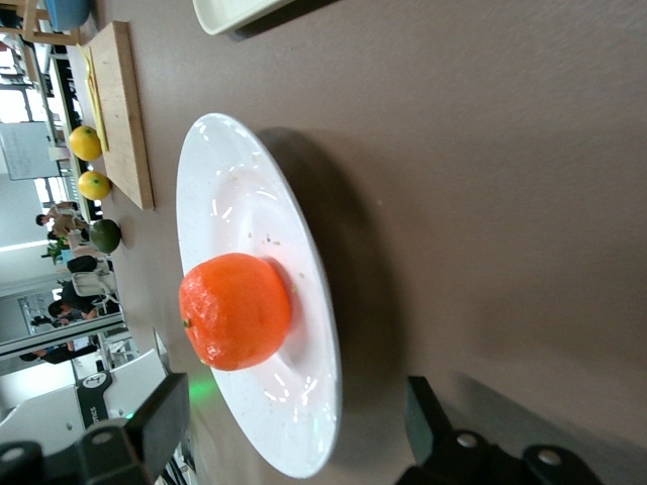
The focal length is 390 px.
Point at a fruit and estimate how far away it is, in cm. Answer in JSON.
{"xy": [235, 302], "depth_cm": 21.8}
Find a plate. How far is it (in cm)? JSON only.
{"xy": [237, 202], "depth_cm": 26.8}
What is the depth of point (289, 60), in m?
0.20
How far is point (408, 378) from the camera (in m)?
0.14
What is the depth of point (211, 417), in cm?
51.2
